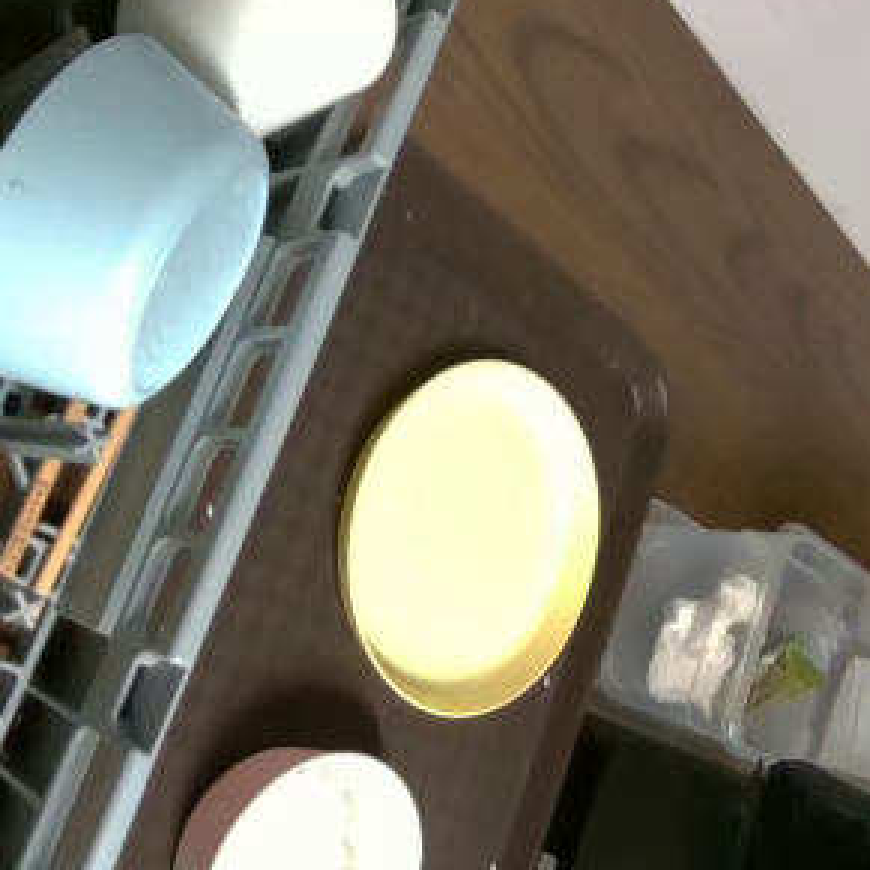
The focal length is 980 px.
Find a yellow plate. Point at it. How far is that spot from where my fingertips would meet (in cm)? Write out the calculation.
Where the fingertips would meet: at (285, 821), depth ≈ 9.5 cm
Yellow plate: at (470, 518), depth ≈ 51.7 cm
Forward = object depth − fingertip depth = 51.7 − 9.5 = 42.2 cm
Right of the fingertips ≈ 9.4 cm
Down from the fingertips ≈ -1.2 cm
Straight-line distance = √(forward² + right² + down²) = √(42.2² + 9.4² + (-1.2)²) = 43.3 cm
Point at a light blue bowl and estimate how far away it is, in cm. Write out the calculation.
Position in the image: (112, 237)
Opposite edges: (36, 386), (191, 76)
Apparent span = √((191 − 36)² + (386 − 76)²) = 347 px
Physical span ≈ 10.2 cm
Depth = focal length × physical span ÷ apparent span = 980 × 10.2 ÷ 347 = 28.8 cm
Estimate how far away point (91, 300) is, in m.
0.27
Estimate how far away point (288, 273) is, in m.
0.36
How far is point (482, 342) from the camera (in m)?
0.52
